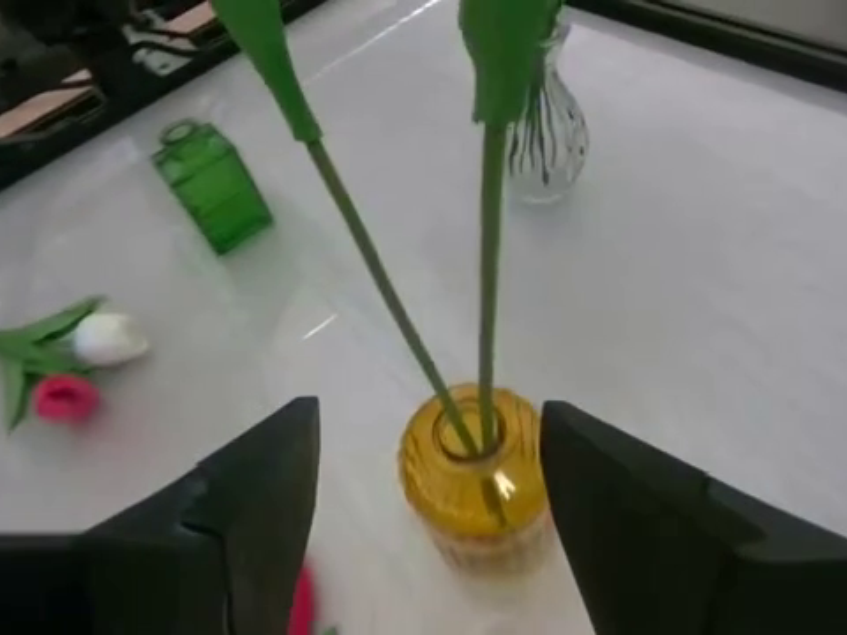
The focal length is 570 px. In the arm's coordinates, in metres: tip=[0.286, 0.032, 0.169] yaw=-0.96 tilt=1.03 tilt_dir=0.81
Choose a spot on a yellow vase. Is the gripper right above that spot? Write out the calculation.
Yellow vase: at (470, 475)
Going straight down, the gripper lands at: (534, 597)
Gap right in the picture ~ -0.009 m
Gap up in the picture ~ 0.024 m
Picture right, in the arm's axes = (cos(yaw), sin(yaw)) = (cos(-0.96), sin(-0.96)) = (0.574, -0.819)
Picture up, in the arm's axes = (-sin(yaw), cos(yaw)) = (0.819, 0.574)
Move = gap right * picture right + gap up * picture up = -0.009 * (0.574, -0.819) + 0.024 * (0.819, 0.574) = (0.014, 0.021) m
Target = tip + move = (0.286, 0.032) + (0.014, 0.021) = (0.300, 0.053) m
Distance to move = sqrt(0.014**2 + 0.021**2) = 0.025 m
Lined up (within 0.02 m)? 0.025 >= 0.02, so no
